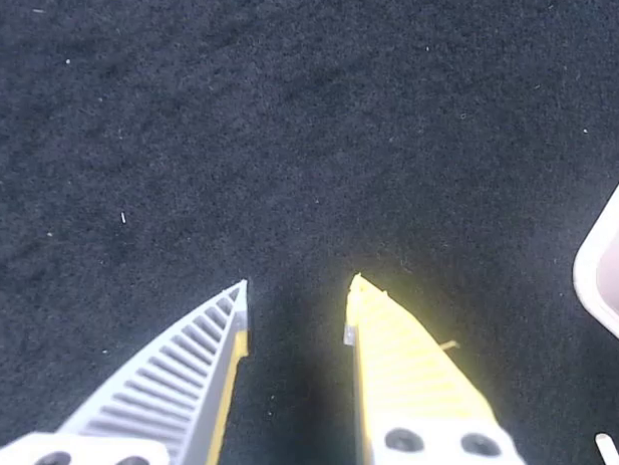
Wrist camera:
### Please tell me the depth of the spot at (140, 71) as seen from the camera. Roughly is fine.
~0.15 metres

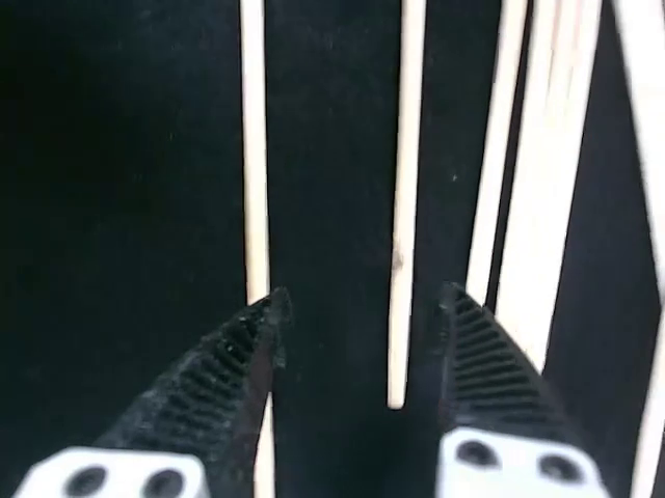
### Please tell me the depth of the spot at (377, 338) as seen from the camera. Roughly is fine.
~0.14 metres

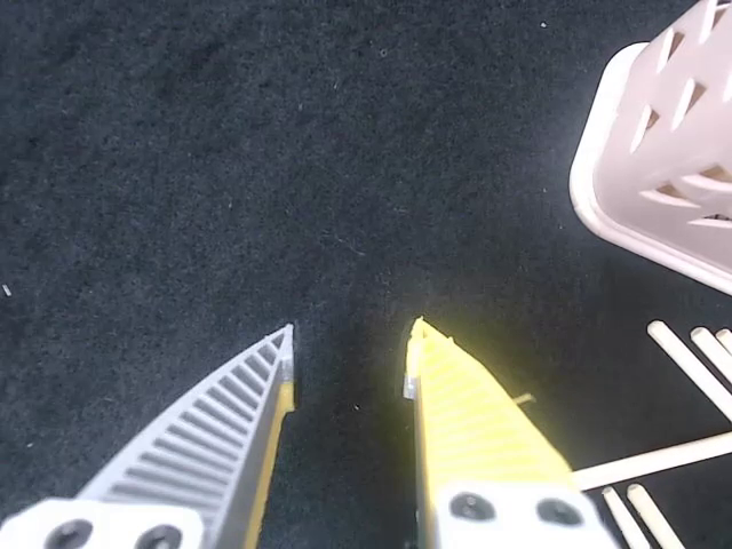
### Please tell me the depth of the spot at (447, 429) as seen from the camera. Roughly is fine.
~0.09 metres

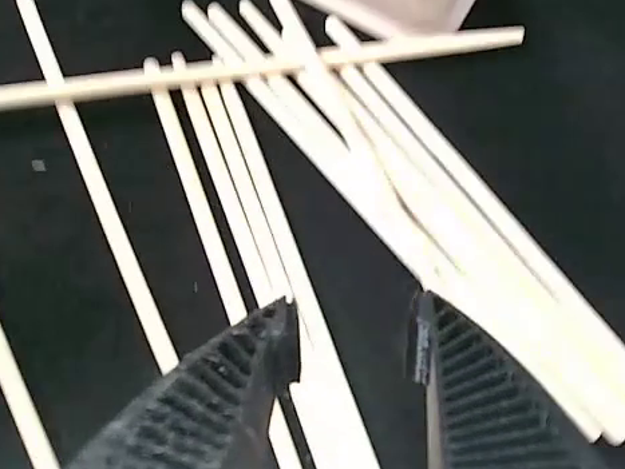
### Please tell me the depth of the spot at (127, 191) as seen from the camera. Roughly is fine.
~0.21 metres

